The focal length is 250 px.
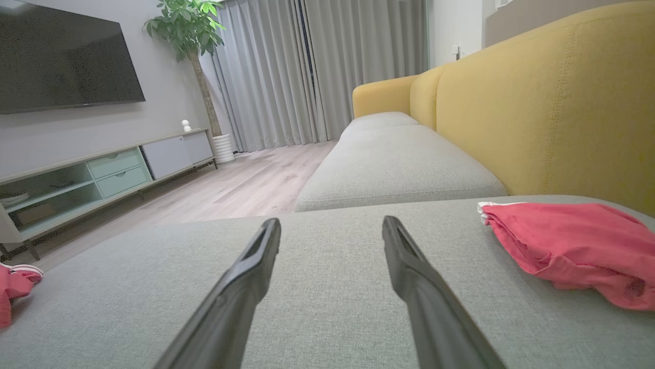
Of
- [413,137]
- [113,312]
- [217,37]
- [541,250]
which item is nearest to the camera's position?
[541,250]

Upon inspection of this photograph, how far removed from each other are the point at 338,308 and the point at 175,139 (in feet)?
9.134

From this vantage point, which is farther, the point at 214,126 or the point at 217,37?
the point at 214,126

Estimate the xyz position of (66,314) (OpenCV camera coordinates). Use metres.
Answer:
(-0.345, 0.145, 0.316)

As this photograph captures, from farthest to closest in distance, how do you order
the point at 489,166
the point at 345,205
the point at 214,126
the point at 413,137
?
the point at 214,126
the point at 413,137
the point at 489,166
the point at 345,205

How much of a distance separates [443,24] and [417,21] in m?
0.991

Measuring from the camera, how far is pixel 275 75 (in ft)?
11.707

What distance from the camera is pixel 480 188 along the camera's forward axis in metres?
0.600

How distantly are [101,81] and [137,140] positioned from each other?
583mm

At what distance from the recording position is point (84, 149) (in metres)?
1.998

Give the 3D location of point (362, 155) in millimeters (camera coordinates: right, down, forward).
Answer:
(124, -180, 917)

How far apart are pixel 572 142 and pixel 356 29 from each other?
3.445m

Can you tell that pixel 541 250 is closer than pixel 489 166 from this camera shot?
Yes

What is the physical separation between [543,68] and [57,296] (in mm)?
954

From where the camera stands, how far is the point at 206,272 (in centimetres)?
34.6

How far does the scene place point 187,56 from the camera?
3.133m

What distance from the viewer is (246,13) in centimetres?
332.0

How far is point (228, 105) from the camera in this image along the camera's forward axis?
3832 mm

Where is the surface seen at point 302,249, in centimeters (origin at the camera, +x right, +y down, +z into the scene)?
(-3.6, 6.3, 35.8)

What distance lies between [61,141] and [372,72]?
3303 millimetres

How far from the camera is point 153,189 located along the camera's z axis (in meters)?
2.617

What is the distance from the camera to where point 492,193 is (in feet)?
1.956

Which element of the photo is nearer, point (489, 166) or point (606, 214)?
point (606, 214)
